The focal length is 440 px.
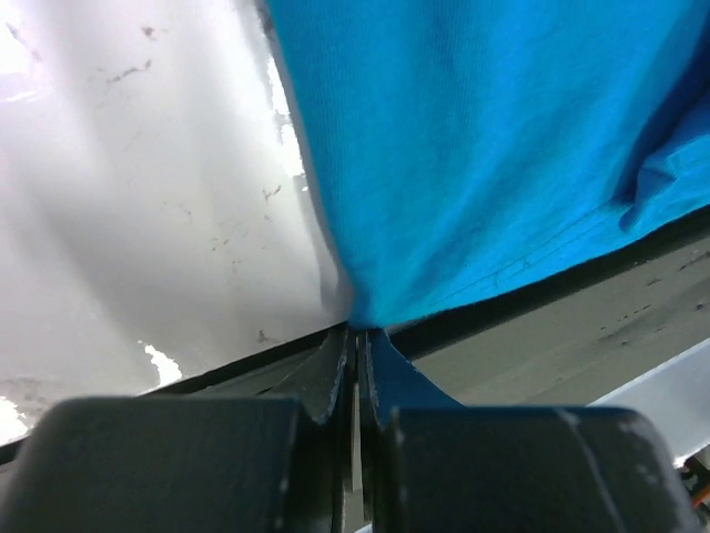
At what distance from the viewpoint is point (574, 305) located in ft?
0.594

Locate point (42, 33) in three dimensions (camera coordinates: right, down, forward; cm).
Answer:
(-4.4, -3.2, 5.9)

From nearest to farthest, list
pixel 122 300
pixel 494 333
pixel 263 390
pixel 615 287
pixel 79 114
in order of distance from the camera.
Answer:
pixel 79 114 < pixel 122 300 < pixel 263 390 < pixel 494 333 < pixel 615 287

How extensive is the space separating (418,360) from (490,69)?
9.7 cm

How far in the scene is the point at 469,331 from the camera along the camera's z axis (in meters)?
0.158

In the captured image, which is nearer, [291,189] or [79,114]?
[79,114]

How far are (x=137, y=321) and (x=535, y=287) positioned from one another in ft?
0.452

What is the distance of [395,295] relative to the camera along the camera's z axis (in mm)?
120

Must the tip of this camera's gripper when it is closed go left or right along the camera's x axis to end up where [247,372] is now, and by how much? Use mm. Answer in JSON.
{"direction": "left", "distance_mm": 30}

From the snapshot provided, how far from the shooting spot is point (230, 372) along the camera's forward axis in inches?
4.59

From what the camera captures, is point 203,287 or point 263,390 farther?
point 263,390

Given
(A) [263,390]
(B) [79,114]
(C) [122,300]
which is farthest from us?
(A) [263,390]

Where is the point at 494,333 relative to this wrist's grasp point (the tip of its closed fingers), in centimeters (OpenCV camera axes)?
(5.2, 0.6, 1.5)

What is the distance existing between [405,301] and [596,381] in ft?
0.586

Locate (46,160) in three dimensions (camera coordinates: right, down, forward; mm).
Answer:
(-50, -17, 68)

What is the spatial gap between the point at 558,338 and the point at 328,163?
148 millimetres

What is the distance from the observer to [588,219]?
14.0cm

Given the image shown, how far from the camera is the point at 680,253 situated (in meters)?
0.199

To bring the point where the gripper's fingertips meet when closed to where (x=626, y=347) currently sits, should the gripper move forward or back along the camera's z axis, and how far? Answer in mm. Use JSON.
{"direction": "forward", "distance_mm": 86}

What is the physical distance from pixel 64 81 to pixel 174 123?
0.016 meters

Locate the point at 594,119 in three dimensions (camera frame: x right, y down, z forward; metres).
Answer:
(0.061, -0.039, 0.112)

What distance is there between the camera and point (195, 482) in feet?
0.099

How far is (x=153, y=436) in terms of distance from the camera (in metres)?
0.032

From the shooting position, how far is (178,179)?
0.079 meters

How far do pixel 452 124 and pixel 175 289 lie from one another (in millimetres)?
70

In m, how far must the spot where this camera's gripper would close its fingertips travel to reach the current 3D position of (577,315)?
0.103

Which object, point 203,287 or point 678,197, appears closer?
point 203,287
